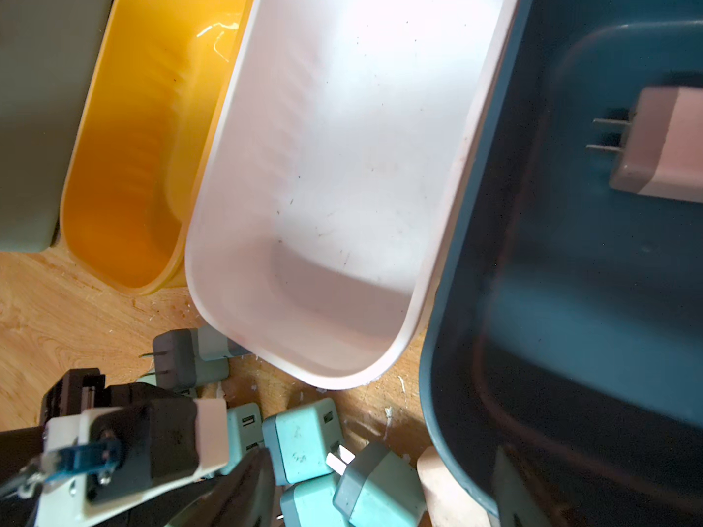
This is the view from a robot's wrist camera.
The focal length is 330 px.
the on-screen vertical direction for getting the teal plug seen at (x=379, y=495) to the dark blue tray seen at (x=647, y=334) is up
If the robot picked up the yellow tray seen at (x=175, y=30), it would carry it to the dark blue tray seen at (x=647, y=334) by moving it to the right in the frame.
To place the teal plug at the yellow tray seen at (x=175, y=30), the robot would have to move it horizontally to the left in the image.
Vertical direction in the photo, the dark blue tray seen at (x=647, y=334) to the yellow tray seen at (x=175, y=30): up.
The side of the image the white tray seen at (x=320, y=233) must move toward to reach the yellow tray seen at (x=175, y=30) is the left.
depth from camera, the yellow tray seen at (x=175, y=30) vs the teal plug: farther
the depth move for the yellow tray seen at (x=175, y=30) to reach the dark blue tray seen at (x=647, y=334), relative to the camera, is closer
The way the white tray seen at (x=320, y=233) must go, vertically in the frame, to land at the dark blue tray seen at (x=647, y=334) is down.
